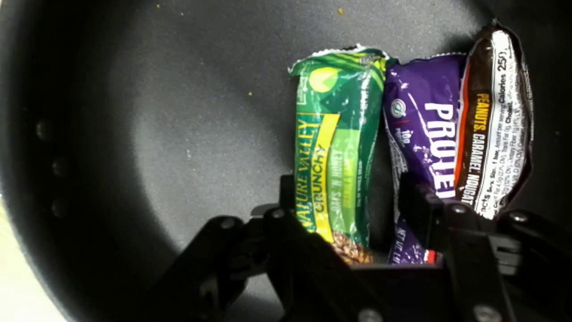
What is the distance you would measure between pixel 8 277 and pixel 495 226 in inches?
11.37

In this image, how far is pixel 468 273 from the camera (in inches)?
3.20

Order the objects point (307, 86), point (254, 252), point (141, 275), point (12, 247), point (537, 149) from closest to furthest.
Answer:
point (254, 252)
point (307, 86)
point (537, 149)
point (141, 275)
point (12, 247)

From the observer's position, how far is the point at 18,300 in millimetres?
223

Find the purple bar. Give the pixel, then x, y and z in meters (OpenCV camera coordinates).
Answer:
[424,98], at (0.065, -0.028, 0.155)

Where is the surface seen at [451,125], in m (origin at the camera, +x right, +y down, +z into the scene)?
(0.077, -0.015, 0.156)

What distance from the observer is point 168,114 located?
192mm

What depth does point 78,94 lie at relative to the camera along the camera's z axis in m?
0.173

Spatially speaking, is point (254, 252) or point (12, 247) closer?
point (254, 252)

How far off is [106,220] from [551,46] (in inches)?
9.75

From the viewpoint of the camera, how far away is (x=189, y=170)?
0.198m

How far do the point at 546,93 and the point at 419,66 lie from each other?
0.222 feet

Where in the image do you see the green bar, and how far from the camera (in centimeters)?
(342, 147), 14.6 centimeters

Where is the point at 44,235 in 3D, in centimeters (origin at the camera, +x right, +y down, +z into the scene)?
(-11.4, 3.6, 15.2)

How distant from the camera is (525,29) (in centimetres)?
16.1

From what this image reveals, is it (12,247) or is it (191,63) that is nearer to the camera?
(191,63)

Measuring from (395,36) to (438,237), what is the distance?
0.111m

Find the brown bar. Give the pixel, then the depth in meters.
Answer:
(489, 120), 0.156 meters

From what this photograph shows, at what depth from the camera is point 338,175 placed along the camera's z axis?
0.149m

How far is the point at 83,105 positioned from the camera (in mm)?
177
